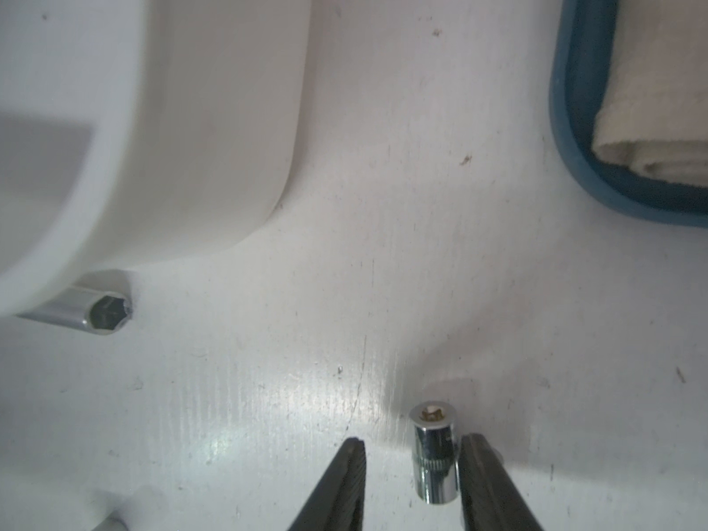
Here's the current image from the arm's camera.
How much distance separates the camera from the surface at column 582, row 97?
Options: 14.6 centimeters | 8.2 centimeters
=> 8.2 centimeters
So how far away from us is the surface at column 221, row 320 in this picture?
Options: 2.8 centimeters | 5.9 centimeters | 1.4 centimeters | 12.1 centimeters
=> 12.1 centimeters
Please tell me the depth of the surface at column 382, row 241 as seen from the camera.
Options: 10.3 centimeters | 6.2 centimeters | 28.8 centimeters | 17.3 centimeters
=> 10.3 centimeters
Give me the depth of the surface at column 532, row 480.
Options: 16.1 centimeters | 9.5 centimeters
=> 9.5 centimeters
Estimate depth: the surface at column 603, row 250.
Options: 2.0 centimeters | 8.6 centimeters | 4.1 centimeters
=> 8.6 centimeters
